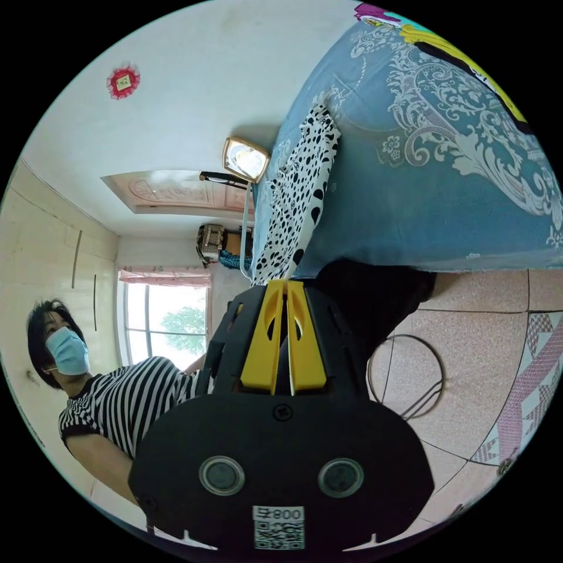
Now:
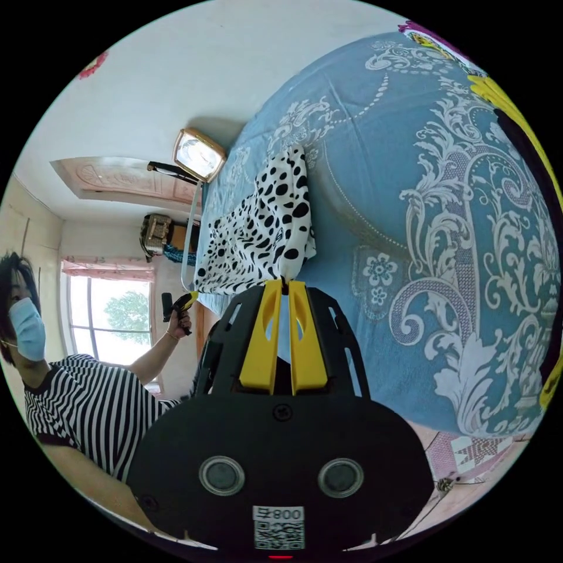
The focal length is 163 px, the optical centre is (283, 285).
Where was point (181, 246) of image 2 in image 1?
[236, 251]
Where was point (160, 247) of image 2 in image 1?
[216, 252]
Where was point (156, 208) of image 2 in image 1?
[210, 218]
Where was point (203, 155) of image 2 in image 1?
[249, 158]
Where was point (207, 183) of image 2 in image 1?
[256, 183]
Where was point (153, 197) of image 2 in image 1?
[207, 208]
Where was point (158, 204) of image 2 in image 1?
[212, 214]
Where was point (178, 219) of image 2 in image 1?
[232, 227]
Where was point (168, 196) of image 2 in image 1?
[220, 205]
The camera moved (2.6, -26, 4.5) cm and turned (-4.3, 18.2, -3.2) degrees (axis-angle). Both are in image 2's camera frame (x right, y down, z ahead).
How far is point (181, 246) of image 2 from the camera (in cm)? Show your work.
In image 1: (236, 251)
Lens distortion: too large to triangulate
Depth by eye ≈ 256.1 cm
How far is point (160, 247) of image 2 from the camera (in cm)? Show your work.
In image 1: (216, 252)
Lens distortion: too large to triangulate
Depth by eye ≈ 225.4 cm
